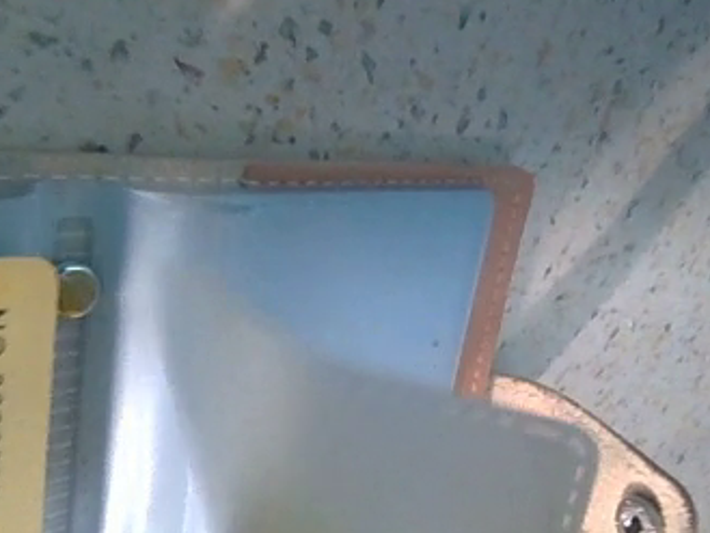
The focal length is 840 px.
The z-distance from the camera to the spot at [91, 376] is 98 mm.
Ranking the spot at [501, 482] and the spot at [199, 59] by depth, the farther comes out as the spot at [199, 59].
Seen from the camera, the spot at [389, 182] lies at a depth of 122 mm.
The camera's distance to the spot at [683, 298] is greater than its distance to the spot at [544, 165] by 58 mm.
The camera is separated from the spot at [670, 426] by 236 mm.
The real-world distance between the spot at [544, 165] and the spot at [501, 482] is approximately 94 mm.
